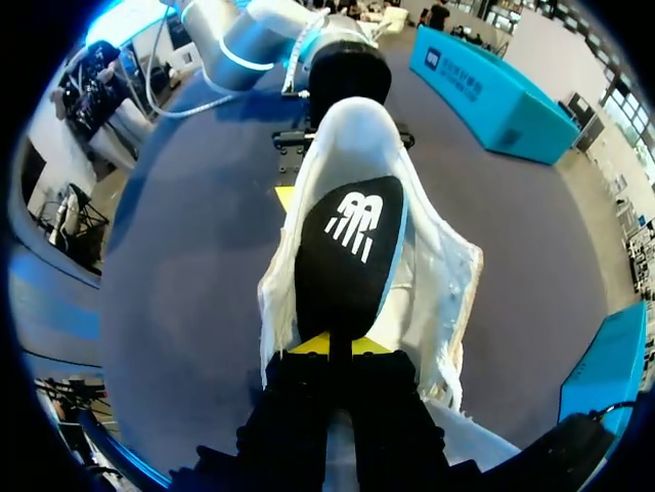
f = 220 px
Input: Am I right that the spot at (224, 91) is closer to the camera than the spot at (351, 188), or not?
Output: No
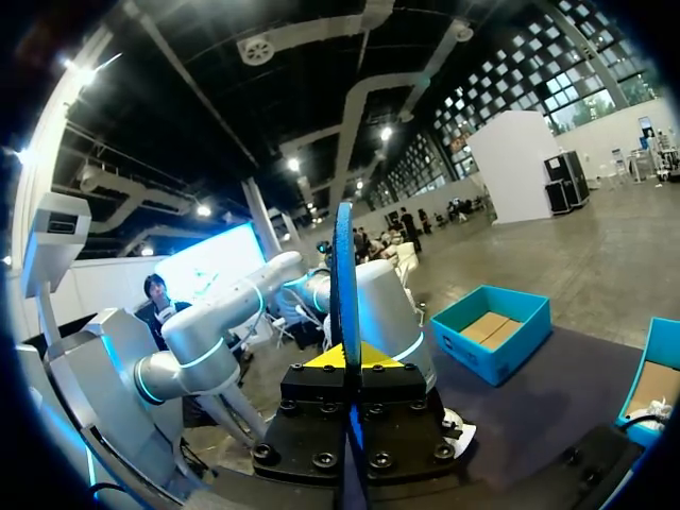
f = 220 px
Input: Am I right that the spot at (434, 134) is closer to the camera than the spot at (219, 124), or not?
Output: No
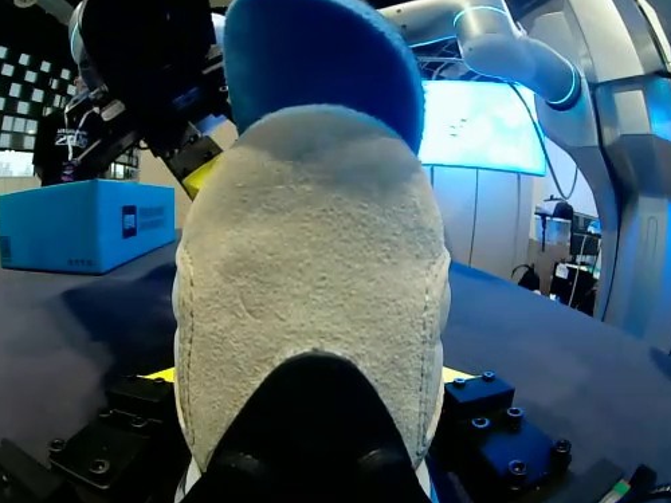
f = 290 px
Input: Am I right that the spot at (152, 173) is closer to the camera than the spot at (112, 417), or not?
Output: No
